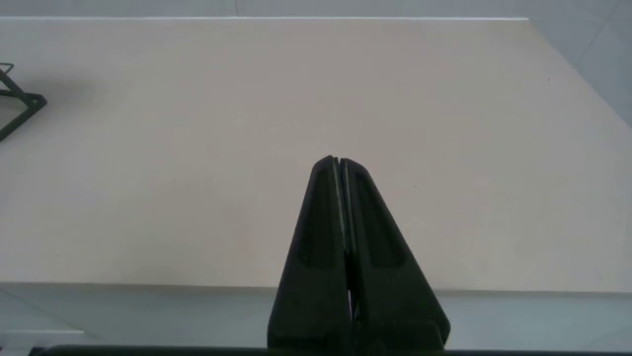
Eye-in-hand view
Operator: How far away does the spot at (138, 295) sit from the point where this was shot, in centimeters? Reply in plain English.
Robot: Depth: 34.8 cm.
Operator: If I drew a straight line from the spot at (34, 163) to the spot at (54, 132), how long would it be, in centimeters? Reply in plain English.
Robot: Just about 6.2 cm.
Operator: What distance is the spot at (574, 333) from the camera at, in centimeters? Reply in plain English.
Robot: About 38.0 cm.
Operator: If you measured from the camera, how much farther would the spot at (34, 163) be than the spot at (514, 295), in centimeters? Reply in plain English.
Robot: Estimated 10.6 cm.
Operator: Distance of the spot at (274, 181) relative to the spot at (574, 333), in centimeters? Reply in plain English.
Robot: About 40.5 cm, straight-line.
Operator: Can you tell me which is farther away, the spot at (372, 97) or the spot at (274, 181)? Reply in plain English.
Robot: I think the spot at (372, 97).
